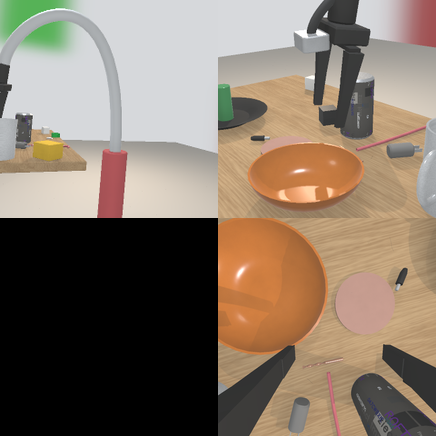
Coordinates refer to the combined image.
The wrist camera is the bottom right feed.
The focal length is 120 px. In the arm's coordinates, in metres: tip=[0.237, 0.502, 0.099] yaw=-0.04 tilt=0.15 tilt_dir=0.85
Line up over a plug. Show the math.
Plug: at (299, 415)
Spot straight below the gripper: (330, 338)
Gap right in the image ~ -0.050 m
Gap up in the image ~ -0.108 m
Image right, in the arm's axes = (cos(yaw), sin(yaw)) = (cos(-0.04), sin(-0.04)) = (0.999, -0.040)
Image up, in the arm's axes = (-sin(yaw), cos(yaw)) = (0.040, 0.999)
Move = gap right * image right + gap up * image up = -0.050 * (0.999, -0.040) + (-0.108) * (0.040, 0.999) = (-0.054, -0.106) m
New position = tip + move = (0.237, 0.502) + (-0.054, -0.106) = (0.183, 0.396) m
Distance to move = sqrt((-0.054)**2 + (-0.106)**2) = 0.119 m
Lined up before the move (within 0.02 m)? 0.119 >= 0.02, so no
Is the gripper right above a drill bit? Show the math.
Drill bit: at (324, 362)
Spot straight below the gripper: (330, 338)
Gap right in the image ~ -0.010 m
Gap up in the image ~ -0.037 m
Image right, in the arm's axes = (cos(yaw), sin(yaw)) = (cos(-0.04), sin(-0.04)) = (0.999, -0.040)
Image up, in the arm's axes = (-sin(yaw), cos(yaw)) = (0.040, 0.999)
Move = gap right * image right + gap up * image up = -0.010 * (0.999, -0.040) + (-0.037) * (0.040, 0.999) = (-0.011, -0.037) m
New position = tip + move = (0.237, 0.502) + (-0.011, -0.037) = (0.226, 0.465) m
Distance to move = sqrt((-0.011)**2 + (-0.037)**2) = 0.039 m
Lined up (within 0.02 m)? 0.039 >= 0.02, so no
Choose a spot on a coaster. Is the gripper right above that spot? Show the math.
Coaster: at (365, 303)
Spot straight below the gripper: (330, 338)
Gap right in the image ~ 0.057 m
Gap up in the image ~ 0.058 m
Image right, in the arm's axes = (cos(yaw), sin(yaw)) = (cos(-0.04), sin(-0.04)) = (0.999, -0.040)
Image up, in the arm's axes = (-sin(yaw), cos(yaw)) = (0.040, 0.999)
Move = gap right * image right + gap up * image up = 0.057 * (0.999, -0.040) + 0.058 * (0.040, 0.999) = (0.059, 0.056) m
New position = tip + move = (0.237, 0.502) + (0.059, 0.056) = (0.296, 0.558) m
Distance to move = sqrt(0.059**2 + 0.056**2) = 0.081 m
Lined up (within 0.02 m)? 0.081 >= 0.02, so no
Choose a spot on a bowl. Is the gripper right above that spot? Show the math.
Bowl: at (267, 285)
Spot straight below the gripper: (330, 338)
Gap right in the image ~ -0.094 m
Gap up in the image ~ 0.084 m
Image right, in the arm's axes = (cos(yaw), sin(yaw)) = (cos(-0.04), sin(-0.04)) = (0.999, -0.040)
Image up, in the arm's axes = (-sin(yaw), cos(yaw)) = (0.040, 0.999)
Move = gap right * image right + gap up * image up = -0.094 * (0.999, -0.040) + 0.084 * (0.040, 0.999) = (-0.091, 0.088) m
New position = tip + move = (0.237, 0.502) + (-0.091, 0.088) = (0.146, 0.590) m
Distance to move = sqrt((-0.091)**2 + 0.088**2) = 0.127 m
Lined up (within 0.02 m)? 0.127 >= 0.02, so no
